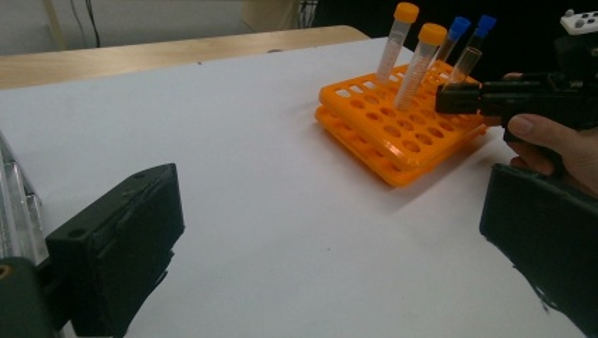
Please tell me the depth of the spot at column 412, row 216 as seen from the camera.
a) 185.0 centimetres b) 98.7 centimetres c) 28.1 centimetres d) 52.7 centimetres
c
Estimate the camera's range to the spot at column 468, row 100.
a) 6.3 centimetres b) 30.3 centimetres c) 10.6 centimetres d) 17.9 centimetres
b
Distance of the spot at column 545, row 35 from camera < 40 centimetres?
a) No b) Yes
a
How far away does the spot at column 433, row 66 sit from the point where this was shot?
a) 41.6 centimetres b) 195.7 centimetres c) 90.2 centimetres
a
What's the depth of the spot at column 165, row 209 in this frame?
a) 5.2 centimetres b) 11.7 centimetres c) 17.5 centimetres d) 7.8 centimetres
d
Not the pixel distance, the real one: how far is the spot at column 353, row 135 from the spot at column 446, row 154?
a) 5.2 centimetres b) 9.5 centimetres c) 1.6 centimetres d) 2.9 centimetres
b
